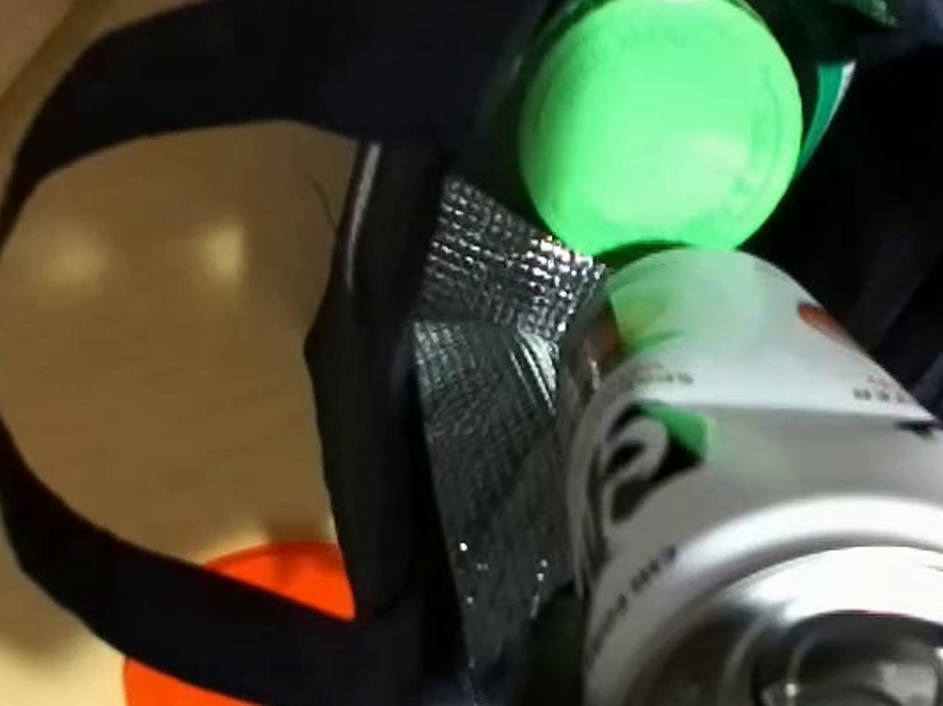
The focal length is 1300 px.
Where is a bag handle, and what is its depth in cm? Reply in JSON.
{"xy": [352, 50], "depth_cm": 19.2}
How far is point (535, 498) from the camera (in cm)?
32.0
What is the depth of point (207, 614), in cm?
27.1
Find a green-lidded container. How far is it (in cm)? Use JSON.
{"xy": [659, 130], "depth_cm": 26.3}
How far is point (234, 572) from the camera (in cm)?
55.0
